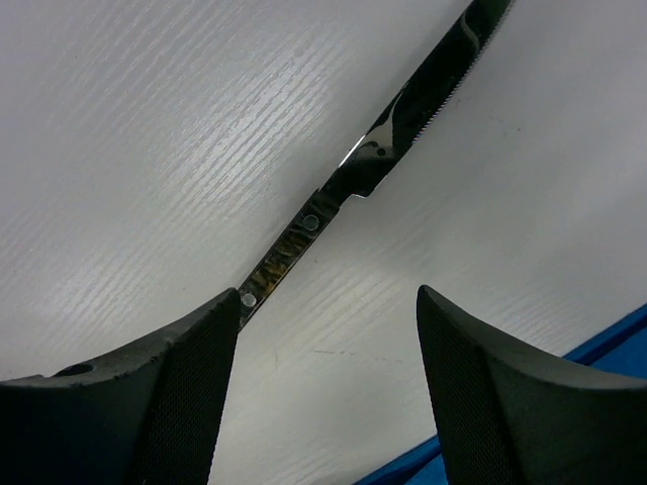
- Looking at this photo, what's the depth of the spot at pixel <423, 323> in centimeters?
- The camera is separated from the spot at pixel <423, 323> by 13.7 centimetres.
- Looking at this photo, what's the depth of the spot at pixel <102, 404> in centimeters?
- The camera is separated from the spot at pixel <102, 404> by 6.1 centimetres.
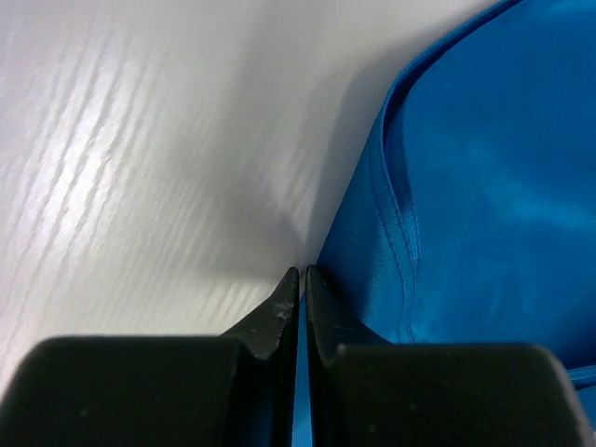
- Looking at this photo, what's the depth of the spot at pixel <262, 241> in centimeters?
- The camera is separated from the spot at pixel <262, 241> by 13.6 centimetres.
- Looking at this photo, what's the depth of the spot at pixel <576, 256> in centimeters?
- The camera is separated from the spot at pixel <576, 256> by 16.1 centimetres.
